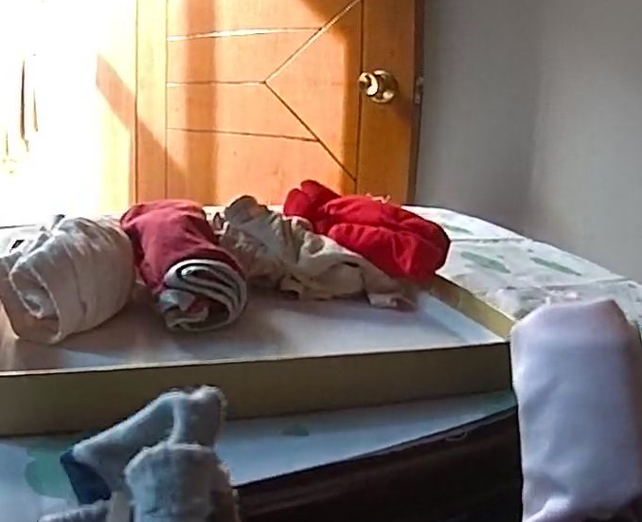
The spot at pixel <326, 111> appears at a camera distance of one thousand four hundred five millimetres.
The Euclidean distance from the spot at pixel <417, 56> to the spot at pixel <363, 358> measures one thousand one hundred sixty-five millimetres.
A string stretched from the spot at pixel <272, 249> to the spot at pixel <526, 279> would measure three hundred thirteen millimetres.
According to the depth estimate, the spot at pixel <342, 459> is two hundred thirty-one millimetres from the camera.
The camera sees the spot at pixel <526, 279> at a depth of six hundred four millimetres.
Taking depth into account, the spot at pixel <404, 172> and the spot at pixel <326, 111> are two hundred forty millimetres apart.
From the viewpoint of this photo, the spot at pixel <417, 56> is one thousand two hundred ninety-three millimetres away.
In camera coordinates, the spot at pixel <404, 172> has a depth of one thousand three hundred sixty-five millimetres.
